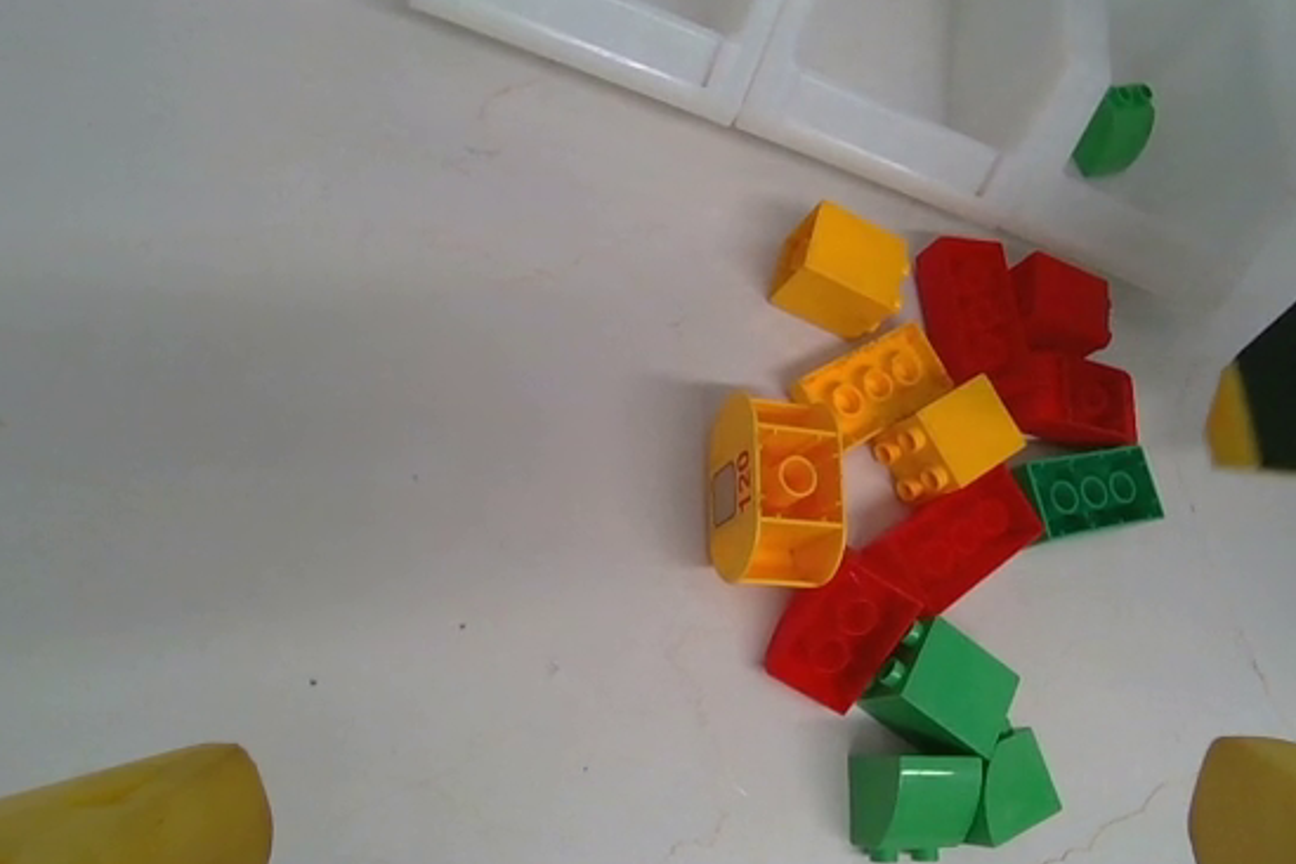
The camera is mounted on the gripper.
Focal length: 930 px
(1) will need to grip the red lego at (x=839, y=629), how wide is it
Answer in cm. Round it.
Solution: 4 cm
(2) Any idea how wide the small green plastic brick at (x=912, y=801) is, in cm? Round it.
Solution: 4 cm
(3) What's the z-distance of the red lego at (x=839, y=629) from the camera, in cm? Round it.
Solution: 31 cm
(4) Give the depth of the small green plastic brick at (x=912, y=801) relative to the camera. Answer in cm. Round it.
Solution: 29 cm
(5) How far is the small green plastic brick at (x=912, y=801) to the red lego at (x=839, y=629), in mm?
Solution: 58 mm
